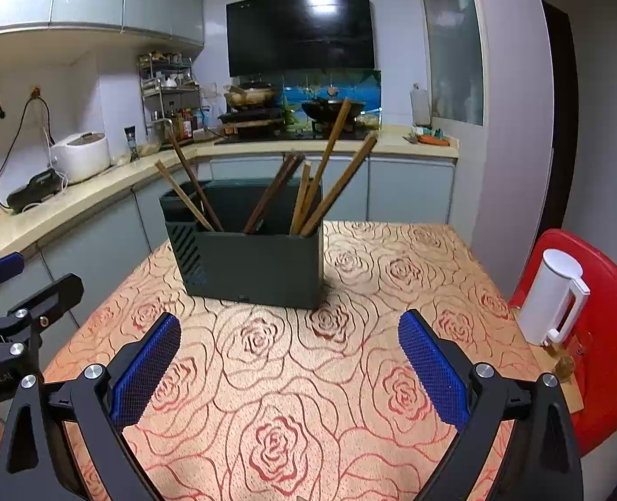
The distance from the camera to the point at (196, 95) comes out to 147.2 cm.
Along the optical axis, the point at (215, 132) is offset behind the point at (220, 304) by 105.0 cm.
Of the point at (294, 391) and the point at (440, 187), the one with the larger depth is the point at (440, 187).
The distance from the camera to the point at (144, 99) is 114.1 cm.
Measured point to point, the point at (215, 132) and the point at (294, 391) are 154.1 cm apart.
